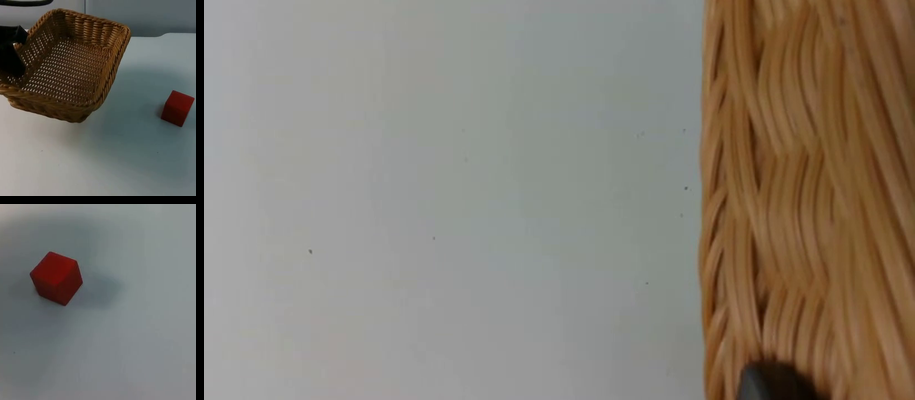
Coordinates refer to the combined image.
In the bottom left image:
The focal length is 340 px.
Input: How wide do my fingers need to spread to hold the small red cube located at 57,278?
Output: ~0.069 metres
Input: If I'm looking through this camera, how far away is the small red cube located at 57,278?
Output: ~0.467 metres
